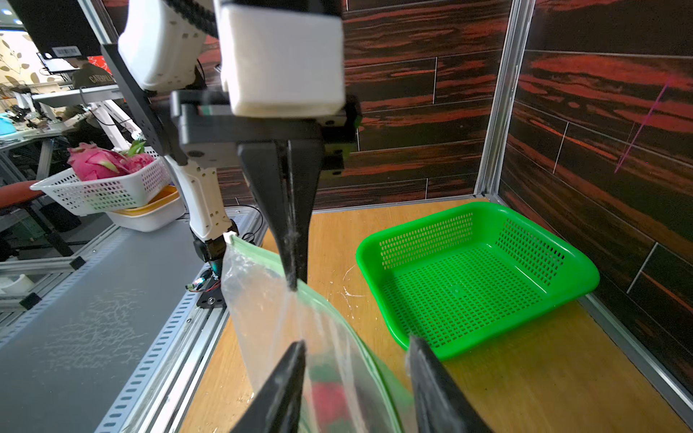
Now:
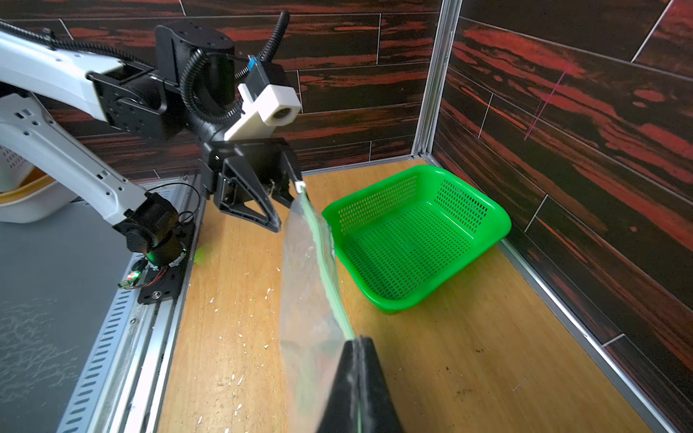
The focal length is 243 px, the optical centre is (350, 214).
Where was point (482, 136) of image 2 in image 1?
[558, 172]
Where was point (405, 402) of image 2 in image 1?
out of view
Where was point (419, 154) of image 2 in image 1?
[483, 193]
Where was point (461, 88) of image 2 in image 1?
[530, 121]
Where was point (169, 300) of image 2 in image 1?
[220, 308]
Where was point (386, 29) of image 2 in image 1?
[442, 70]
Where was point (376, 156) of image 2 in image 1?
[434, 194]
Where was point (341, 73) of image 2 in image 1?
[397, 113]
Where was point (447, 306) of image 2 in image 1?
[503, 373]
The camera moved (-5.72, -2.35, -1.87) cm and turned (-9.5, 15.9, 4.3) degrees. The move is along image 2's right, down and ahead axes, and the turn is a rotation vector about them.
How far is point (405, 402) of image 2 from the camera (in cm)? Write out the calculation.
Match in image 1: out of view, so can't triangulate
Estimated depth ≈ 37.7 cm
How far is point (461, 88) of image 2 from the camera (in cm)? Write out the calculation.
Match in image 1: (530, 121)
Lens distortion: small, but non-square pixels can throw off triangulation
Estimated depth ≈ 67.6 cm
